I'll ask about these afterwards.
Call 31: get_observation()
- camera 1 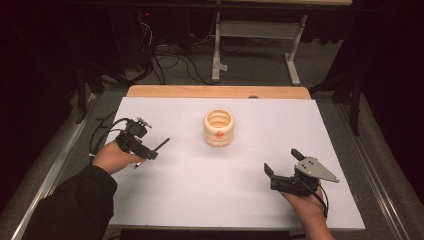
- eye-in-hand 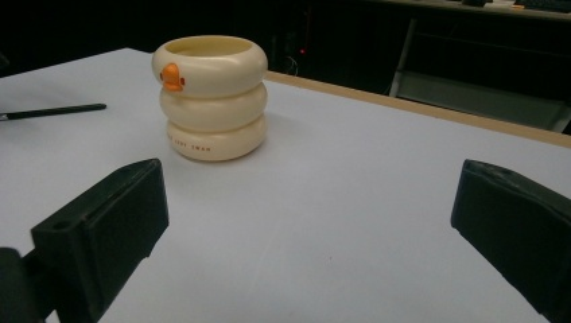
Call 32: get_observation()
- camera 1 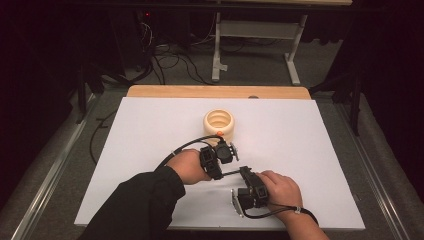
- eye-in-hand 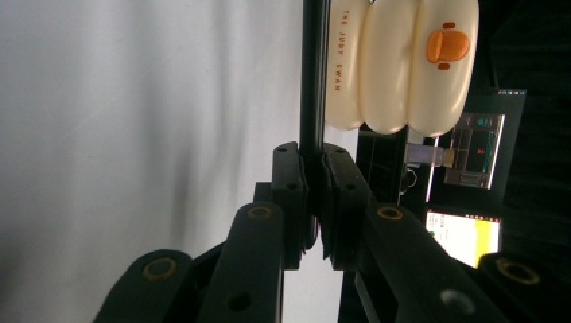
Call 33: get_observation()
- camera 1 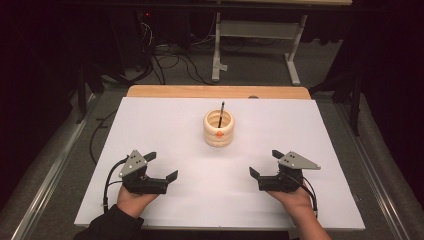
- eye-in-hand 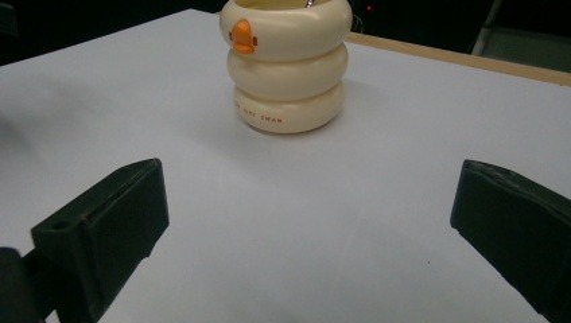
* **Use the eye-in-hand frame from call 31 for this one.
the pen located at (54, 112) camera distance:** 349 mm.
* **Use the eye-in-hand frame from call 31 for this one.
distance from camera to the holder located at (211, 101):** 246 mm.
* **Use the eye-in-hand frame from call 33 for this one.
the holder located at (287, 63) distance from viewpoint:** 211 mm.
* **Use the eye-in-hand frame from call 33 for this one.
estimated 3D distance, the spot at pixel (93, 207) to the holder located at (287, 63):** 174 mm.
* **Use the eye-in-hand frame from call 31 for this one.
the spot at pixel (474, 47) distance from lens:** 1340 mm.
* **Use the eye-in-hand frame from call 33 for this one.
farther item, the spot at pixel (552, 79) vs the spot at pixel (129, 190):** The spot at pixel (552, 79).
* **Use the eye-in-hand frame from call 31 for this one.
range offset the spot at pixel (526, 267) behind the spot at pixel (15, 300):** 23 mm.
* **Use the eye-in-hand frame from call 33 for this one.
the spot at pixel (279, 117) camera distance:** 233 mm.
